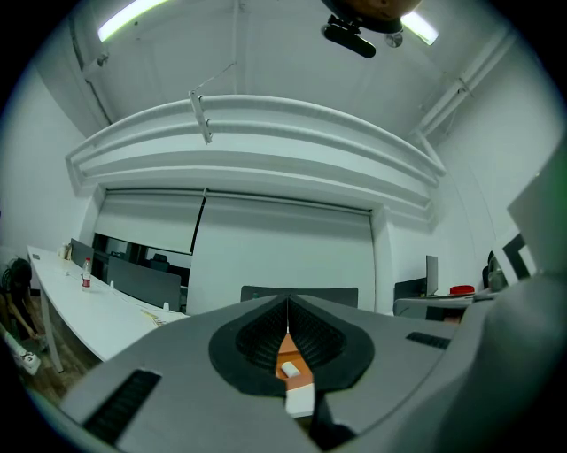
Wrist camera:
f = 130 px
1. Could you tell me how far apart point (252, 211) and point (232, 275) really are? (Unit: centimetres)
Around 60.1 centimeters.
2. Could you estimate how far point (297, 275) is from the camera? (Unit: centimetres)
Around 112.2 centimeters.
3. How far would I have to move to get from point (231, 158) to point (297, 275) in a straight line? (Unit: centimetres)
Around 120.7 centimeters.
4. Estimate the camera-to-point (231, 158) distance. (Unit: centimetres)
Around 110.0 centimeters.
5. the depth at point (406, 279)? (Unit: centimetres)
Around 106.6 centimeters.
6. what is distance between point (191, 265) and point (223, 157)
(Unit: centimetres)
Around 102.0 centimeters.
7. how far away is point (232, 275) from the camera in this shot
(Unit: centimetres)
Around 104.9 centimeters.
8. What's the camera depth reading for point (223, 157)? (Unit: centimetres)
Around 107.8 centimeters.
